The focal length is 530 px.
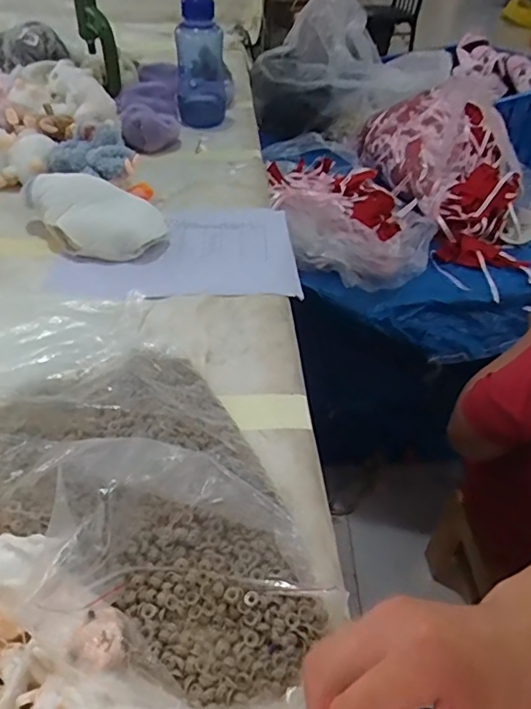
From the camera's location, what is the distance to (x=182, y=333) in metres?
0.573

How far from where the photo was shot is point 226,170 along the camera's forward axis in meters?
0.868

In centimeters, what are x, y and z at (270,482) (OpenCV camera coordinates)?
(0.4, 9.9, 41.4)

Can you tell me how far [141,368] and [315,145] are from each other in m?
0.914

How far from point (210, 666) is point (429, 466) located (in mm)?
1003

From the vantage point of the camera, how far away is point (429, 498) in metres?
1.231

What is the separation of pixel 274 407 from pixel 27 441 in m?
0.210

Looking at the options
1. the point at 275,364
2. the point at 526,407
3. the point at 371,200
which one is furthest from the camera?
the point at 371,200

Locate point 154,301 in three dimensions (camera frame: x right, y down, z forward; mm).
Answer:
(-128, -61, 614)

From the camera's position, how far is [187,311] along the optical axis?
0.598m

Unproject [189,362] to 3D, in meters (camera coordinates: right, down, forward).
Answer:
(-0.074, 0.007, 0.519)

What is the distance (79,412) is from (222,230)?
37.3 cm

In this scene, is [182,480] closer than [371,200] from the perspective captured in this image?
Yes

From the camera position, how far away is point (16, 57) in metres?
1.084

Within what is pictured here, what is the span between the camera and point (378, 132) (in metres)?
1.251

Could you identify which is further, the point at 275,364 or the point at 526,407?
the point at 526,407

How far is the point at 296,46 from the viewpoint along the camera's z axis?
1.312 meters

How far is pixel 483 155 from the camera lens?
3.938 ft

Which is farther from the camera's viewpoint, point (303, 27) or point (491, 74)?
point (491, 74)

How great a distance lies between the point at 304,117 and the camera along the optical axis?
52.44 inches

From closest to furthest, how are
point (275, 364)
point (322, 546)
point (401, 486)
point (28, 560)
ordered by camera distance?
1. point (28, 560)
2. point (322, 546)
3. point (275, 364)
4. point (401, 486)

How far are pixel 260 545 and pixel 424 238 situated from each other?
2.550 feet

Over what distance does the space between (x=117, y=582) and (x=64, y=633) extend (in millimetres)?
50
